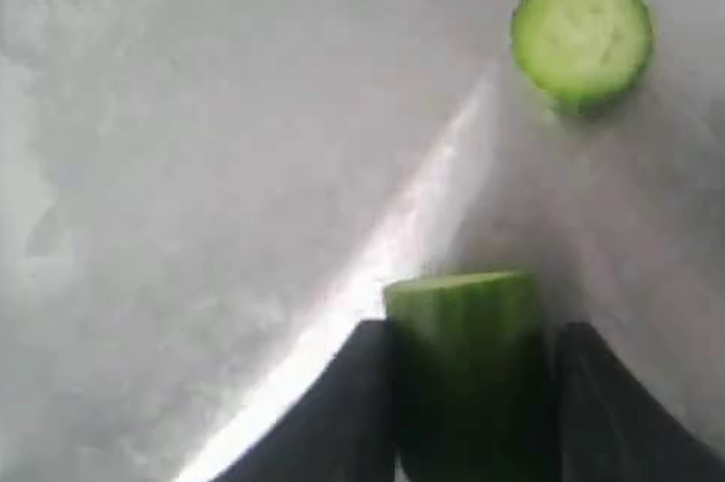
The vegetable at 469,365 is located 1.2 cm from the end effector's fingertips.
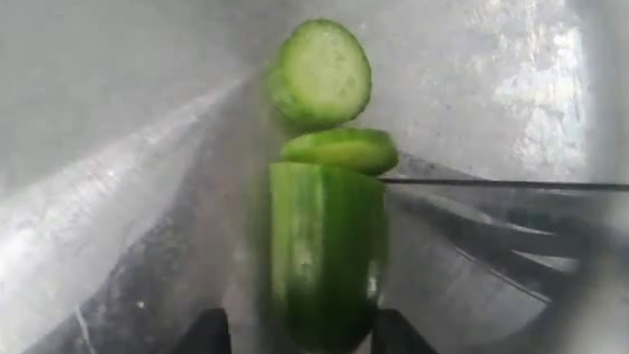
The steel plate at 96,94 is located 7.4 cm from the end effector's fingertips.
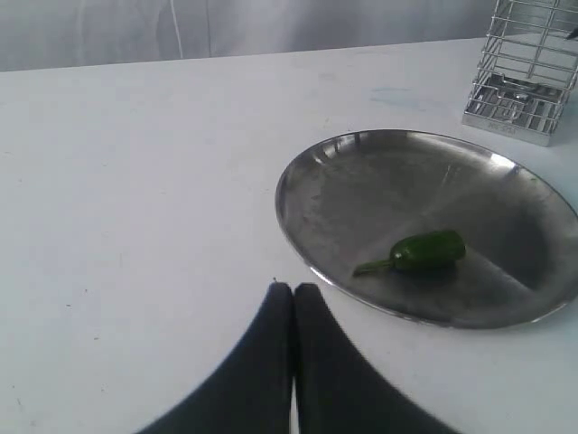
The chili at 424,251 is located 23.0 cm from the end effector's fingertips.
